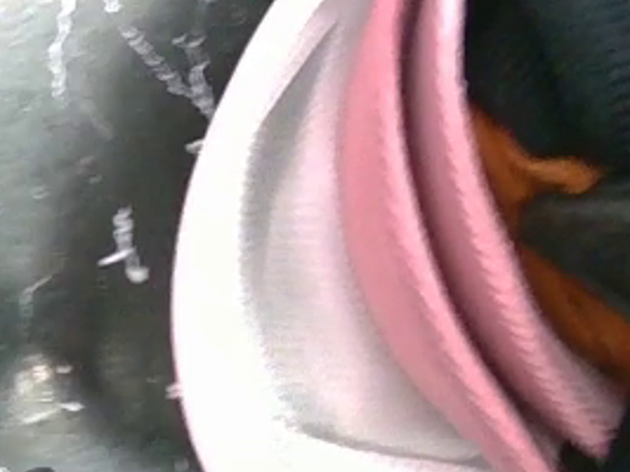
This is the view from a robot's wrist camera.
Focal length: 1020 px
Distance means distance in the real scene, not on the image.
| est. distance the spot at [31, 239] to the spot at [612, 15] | 11.7 centimetres |
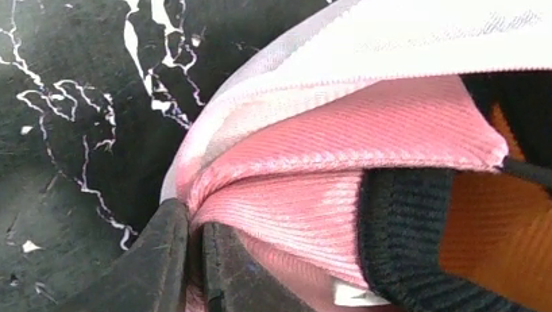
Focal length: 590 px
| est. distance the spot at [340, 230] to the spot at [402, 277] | 1.7 centimetres |
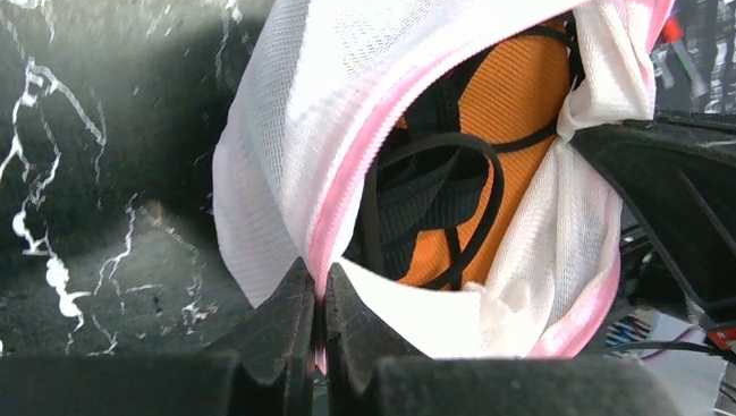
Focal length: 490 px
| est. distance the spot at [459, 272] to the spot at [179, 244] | 13.1 centimetres |
